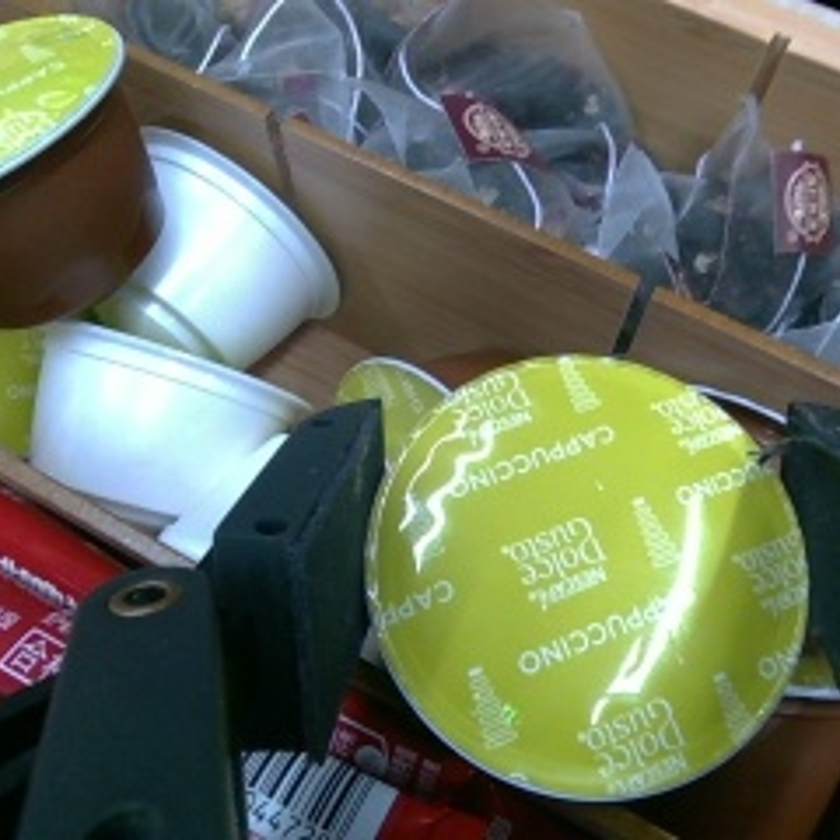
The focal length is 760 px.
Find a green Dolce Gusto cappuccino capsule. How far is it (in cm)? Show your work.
Position in the image: (586, 579)
Endpoints: (369, 579), (806, 579)
Size in the image = 806 - 369 = 437 px
Physical size: about 4.6 cm
Depth = focal length * physical size / size in the image = 760 * 4.6 / 437 = 8.0 cm
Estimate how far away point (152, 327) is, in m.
0.135
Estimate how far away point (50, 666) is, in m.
0.090
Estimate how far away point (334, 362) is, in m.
0.179
